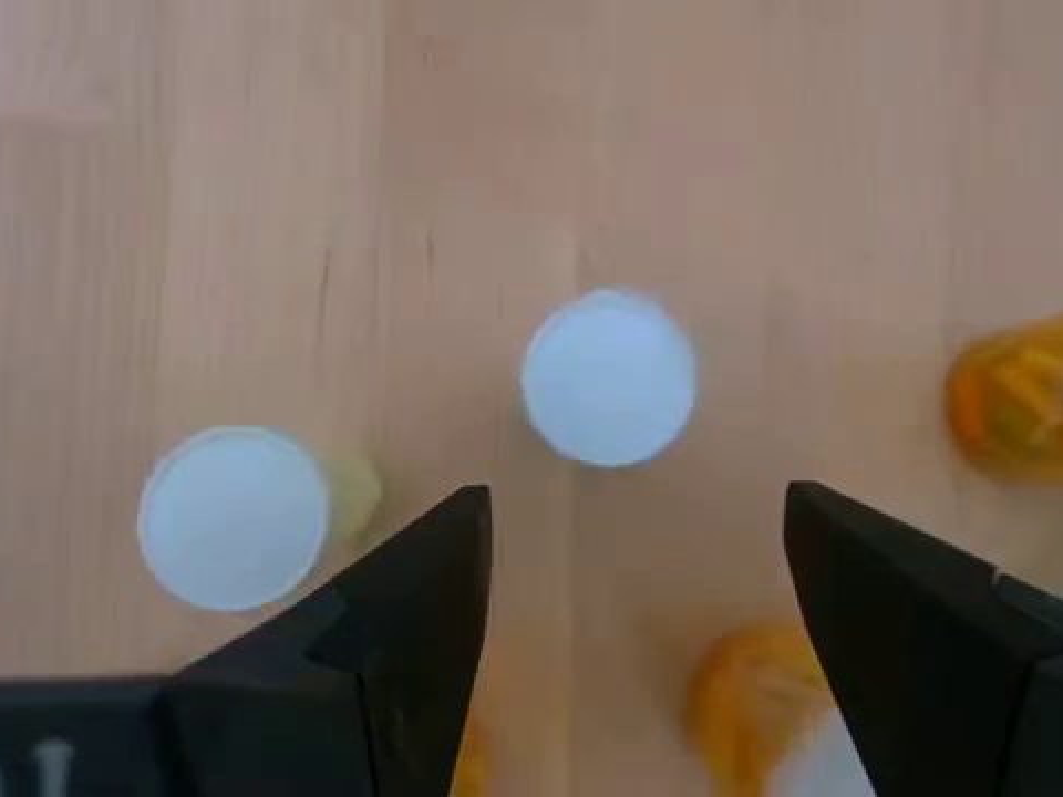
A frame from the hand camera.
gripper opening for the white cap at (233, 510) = 0.027 m
